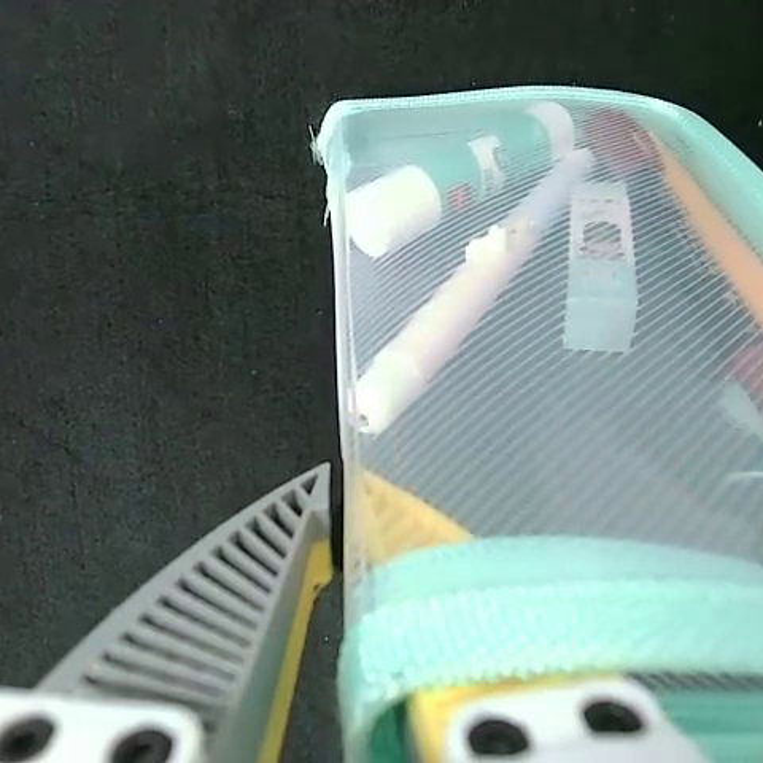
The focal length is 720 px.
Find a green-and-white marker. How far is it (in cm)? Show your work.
Position in the image: (406, 202)
Opposite edges: (350, 231), (571, 120)
Span in the image = sqrt((571 - 350)**2 + (231 - 120)**2) = 247 px
True span ~ 8.3 cm
Depth = focal length * true span / span in the image = 720 * 8.3 / 247 = 24.2 cm
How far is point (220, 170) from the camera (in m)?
0.266
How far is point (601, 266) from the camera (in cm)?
23.1
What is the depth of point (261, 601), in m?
0.098
